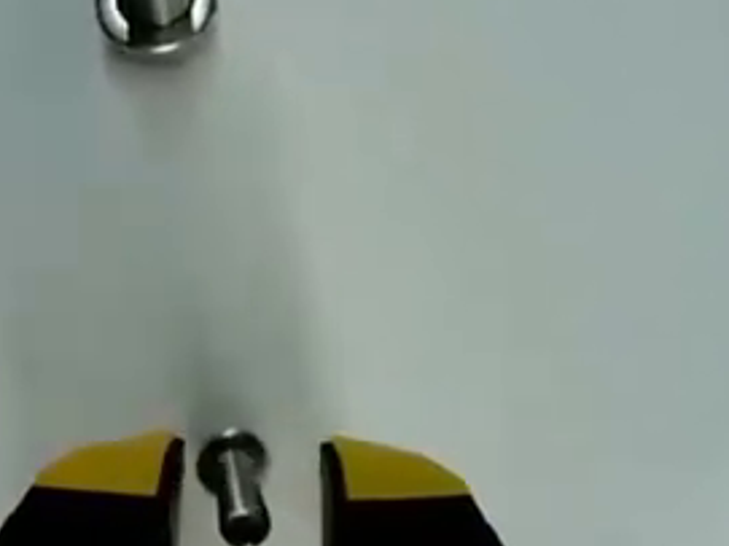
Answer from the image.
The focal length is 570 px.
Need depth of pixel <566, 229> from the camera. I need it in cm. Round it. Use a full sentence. The z-distance from the camera to pixel <566, 229> is 19 cm.
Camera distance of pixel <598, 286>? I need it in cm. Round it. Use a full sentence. The camera is separated from pixel <598, 286> by 19 cm.
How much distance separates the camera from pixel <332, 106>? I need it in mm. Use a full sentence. The camera is separated from pixel <332, 106> by 170 mm.
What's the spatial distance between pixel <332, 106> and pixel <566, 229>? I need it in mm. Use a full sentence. A string stretched from pixel <332, 106> to pixel <566, 229> would measure 90 mm.
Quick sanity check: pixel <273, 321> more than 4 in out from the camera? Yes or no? yes
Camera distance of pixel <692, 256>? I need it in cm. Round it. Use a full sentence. From where the picture was taken, pixel <692, 256> is about 21 cm away.
